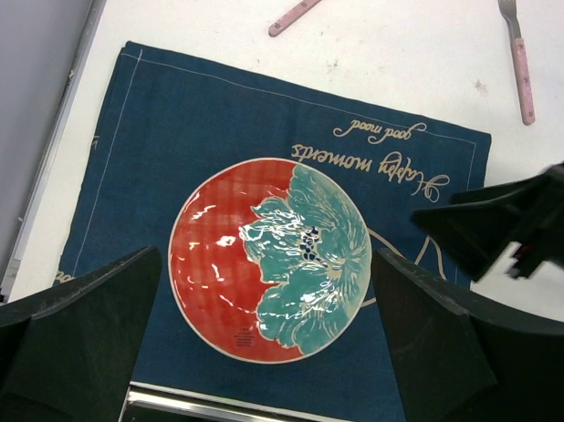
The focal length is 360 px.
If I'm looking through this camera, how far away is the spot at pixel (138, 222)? 389mm
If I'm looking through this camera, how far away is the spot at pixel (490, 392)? 67mm
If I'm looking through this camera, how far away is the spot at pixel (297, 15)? 440mm
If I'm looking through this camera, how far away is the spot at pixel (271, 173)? 393mm
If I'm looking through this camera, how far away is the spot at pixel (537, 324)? 70mm
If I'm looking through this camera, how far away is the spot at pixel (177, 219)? 370mm
